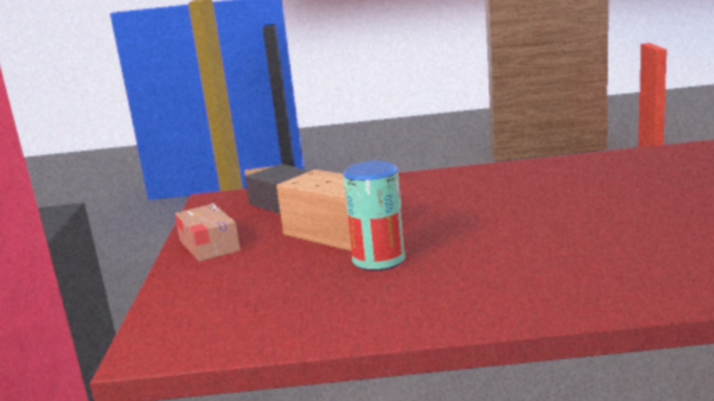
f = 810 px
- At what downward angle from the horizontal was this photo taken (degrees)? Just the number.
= 19
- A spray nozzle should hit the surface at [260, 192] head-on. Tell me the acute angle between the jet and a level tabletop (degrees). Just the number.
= 0
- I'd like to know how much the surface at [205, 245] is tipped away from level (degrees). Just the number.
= 90
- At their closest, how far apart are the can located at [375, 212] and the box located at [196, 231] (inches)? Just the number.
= 6.7
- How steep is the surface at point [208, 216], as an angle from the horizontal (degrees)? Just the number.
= 0
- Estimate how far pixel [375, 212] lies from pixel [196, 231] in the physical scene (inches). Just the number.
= 10.0
